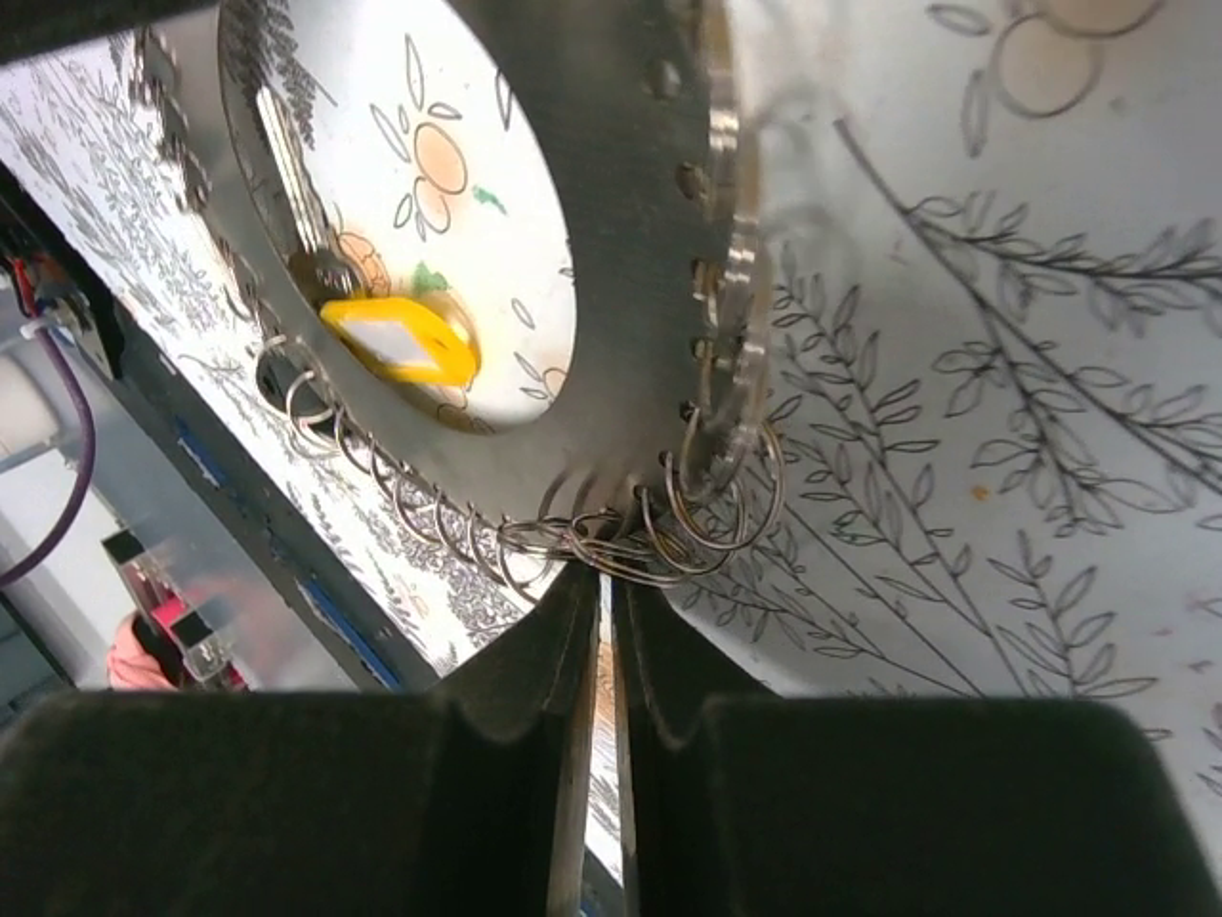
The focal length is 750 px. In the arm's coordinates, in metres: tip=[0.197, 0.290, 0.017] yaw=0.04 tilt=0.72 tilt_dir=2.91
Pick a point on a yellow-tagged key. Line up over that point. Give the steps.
Yellow-tagged key: at (396, 335)
Going straight down, the gripper lands at: (618, 551)
Offset right in the picture ≈ -0.052 m
Offset up in the picture ≈ 0.034 m
Picture right, in the arm's axes = (cos(yaw), sin(yaw)) = (cos(0.04), sin(0.04)) = (0.999, 0.040)
Picture up, in the arm's axes = (-sin(yaw), cos(yaw)) = (-0.040, 0.999)
Move = offset right × picture right + offset up × picture up = -0.052 × (0.999, 0.040) + 0.034 × (-0.040, 0.999) = (-0.053, 0.032) m
Goal = tip + move = (0.197, 0.290) + (-0.053, 0.032) = (0.144, 0.322) m
Length of the move = √((-0.053)² + 0.032²) = 0.062 m
Lined up to begin with (within 0.02 m)? 0.062 ≥ 0.02, so no
